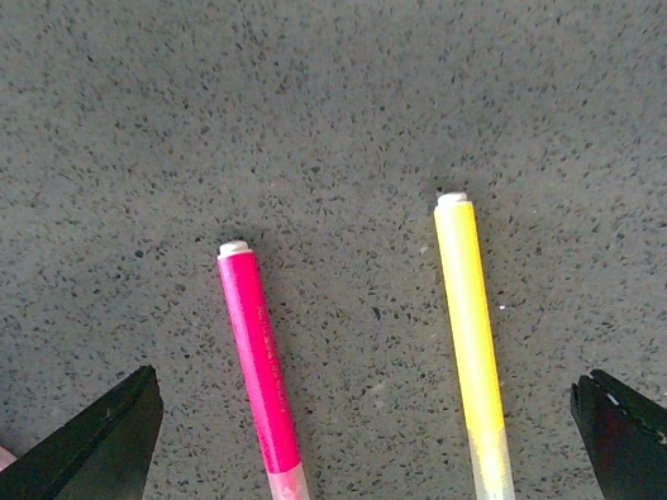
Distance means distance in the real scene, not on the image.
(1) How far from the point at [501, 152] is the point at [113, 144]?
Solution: The point at [113, 144] and the point at [501, 152] sit about 6 inches from each other.
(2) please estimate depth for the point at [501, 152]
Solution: Looking through the camera, the point at [501, 152] is about 8 inches away.
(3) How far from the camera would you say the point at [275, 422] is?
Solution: The point at [275, 422] is at a depth of 8 inches.
